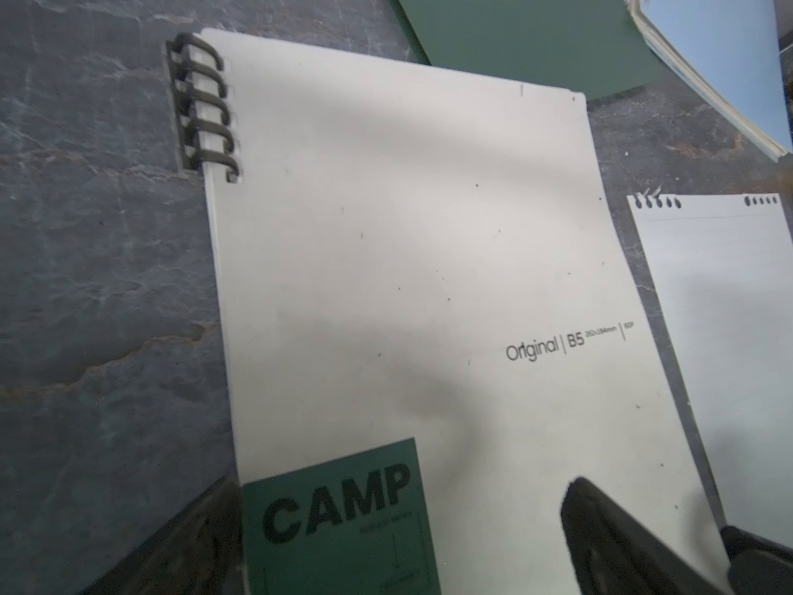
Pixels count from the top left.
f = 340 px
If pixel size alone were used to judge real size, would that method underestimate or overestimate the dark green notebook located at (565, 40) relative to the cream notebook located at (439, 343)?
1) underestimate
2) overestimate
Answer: 1)
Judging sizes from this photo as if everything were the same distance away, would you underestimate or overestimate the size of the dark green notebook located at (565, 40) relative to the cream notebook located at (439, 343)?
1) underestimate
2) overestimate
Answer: 1)
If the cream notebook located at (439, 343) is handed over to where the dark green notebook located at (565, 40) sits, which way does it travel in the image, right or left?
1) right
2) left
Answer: 1)
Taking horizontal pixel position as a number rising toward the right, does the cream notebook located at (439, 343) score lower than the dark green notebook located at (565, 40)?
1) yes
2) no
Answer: 1)
